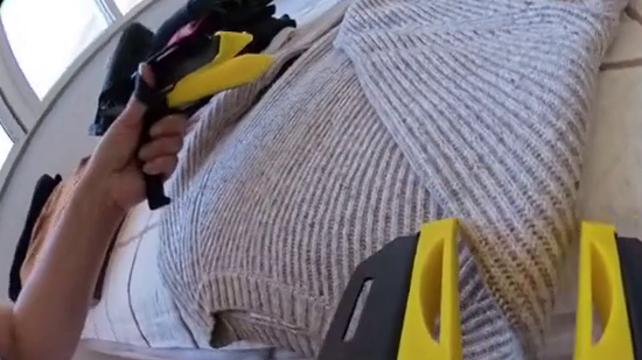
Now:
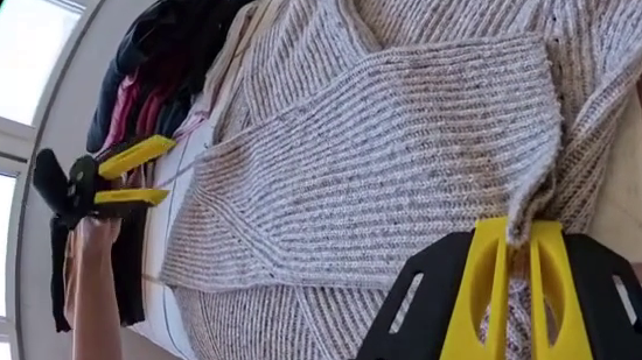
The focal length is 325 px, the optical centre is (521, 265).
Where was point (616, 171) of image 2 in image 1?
[628, 32]
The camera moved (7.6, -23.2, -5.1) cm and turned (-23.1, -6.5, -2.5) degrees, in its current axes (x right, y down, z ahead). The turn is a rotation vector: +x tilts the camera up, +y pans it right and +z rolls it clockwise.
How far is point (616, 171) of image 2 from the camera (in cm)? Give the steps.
In image 1: (628, 32)
Lens distortion: too large to triangulate
Depth ≈ 18.3 cm
